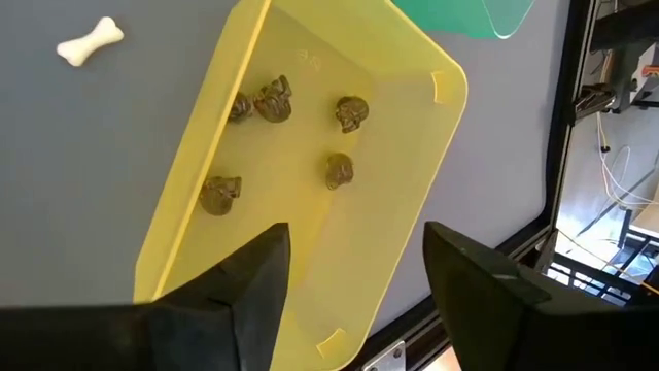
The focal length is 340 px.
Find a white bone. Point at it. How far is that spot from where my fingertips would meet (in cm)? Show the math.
Where the fingertips would meet: pixel (361, 242), depth ≈ 10.9 cm
White bone: pixel (90, 42), depth ≈ 13.8 cm
Forward = object depth − fingertip depth = 13.8 − 10.9 = 2.9 cm
Right of the fingertips ≈ -11.0 cm
Down from the fingertips ≈ -7.8 cm
Total distance = √(forward² + right² + down²) = √(2.9² + (-11.0)² + (-7.8)²) = 13.8 cm
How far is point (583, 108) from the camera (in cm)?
38.3
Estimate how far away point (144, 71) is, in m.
0.15
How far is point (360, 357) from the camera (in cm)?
29.7
